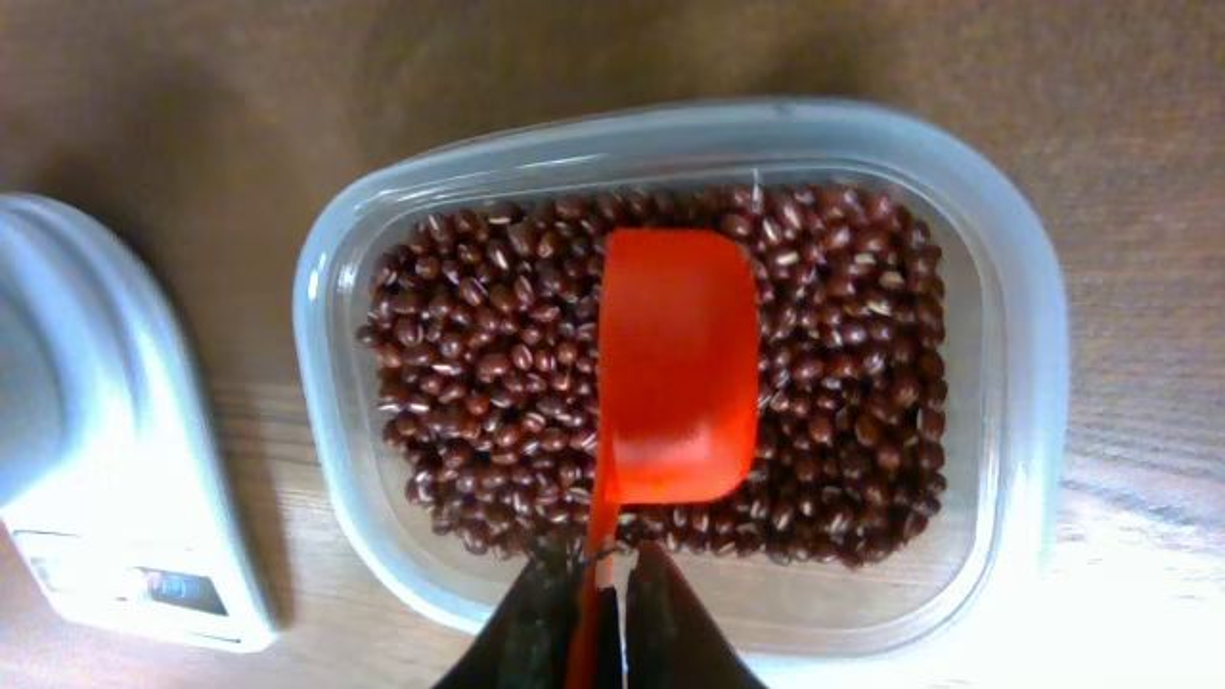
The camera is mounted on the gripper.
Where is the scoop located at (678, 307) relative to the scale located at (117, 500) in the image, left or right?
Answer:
Right.
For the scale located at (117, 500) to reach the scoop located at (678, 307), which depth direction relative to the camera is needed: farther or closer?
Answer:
Closer.
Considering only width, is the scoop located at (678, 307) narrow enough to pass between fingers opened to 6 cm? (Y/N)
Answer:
Y.
